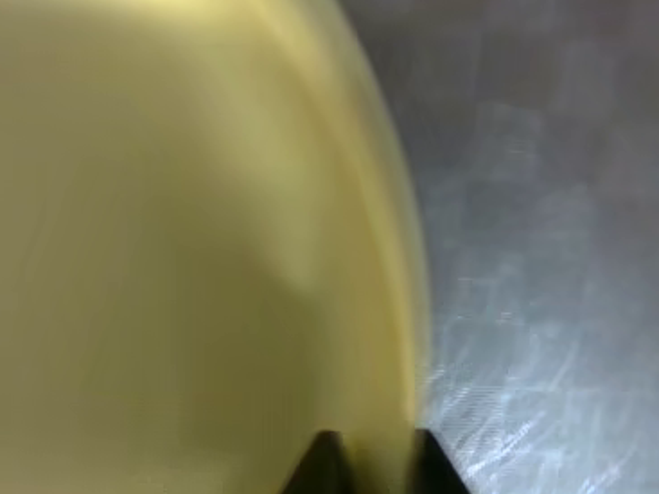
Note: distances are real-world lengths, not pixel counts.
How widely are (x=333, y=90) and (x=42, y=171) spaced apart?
0.051m

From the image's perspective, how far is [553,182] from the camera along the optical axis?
0.098 m

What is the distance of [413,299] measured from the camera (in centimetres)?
10.6

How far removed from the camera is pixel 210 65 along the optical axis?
0.098m

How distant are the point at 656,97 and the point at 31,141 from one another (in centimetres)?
10.7

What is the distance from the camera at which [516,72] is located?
95 millimetres

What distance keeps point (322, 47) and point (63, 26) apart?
42 millimetres

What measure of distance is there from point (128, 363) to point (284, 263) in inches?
1.29

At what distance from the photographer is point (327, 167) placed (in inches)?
3.99

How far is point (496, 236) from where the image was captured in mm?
99

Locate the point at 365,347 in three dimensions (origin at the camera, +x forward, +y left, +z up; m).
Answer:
(0.106, -0.007, -0.018)

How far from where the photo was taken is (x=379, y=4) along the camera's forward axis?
0.298ft

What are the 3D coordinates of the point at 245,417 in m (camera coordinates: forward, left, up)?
(0.105, 0.015, -0.031)

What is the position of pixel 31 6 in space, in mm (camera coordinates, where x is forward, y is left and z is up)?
(95, 47, 38)

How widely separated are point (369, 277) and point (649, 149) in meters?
0.054

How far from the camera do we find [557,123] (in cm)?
9.7

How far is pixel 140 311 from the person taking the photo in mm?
104
